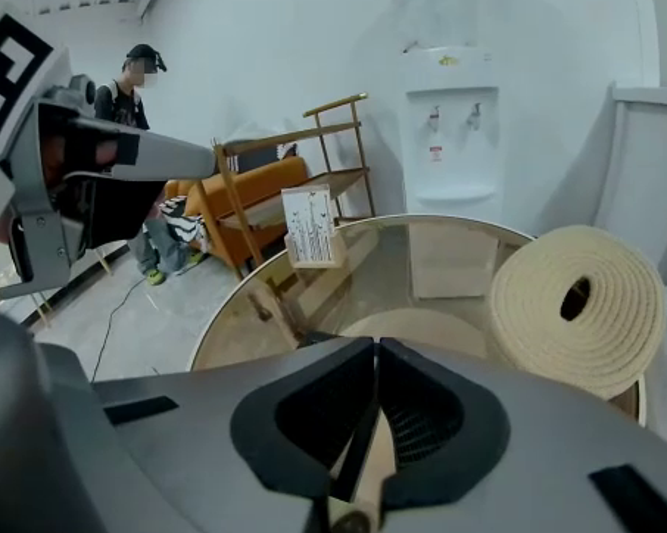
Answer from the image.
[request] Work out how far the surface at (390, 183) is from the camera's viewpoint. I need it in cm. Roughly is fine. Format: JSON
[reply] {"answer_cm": 109}
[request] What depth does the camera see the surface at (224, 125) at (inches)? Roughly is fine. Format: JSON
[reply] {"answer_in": 63}
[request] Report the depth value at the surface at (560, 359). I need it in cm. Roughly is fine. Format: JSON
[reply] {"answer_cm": 10}
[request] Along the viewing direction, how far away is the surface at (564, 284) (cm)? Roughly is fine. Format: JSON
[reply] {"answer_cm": 14}
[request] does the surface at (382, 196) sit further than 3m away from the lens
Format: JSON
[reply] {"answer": false}
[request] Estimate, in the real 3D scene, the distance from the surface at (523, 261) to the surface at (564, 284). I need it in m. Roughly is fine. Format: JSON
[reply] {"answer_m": 0.05}
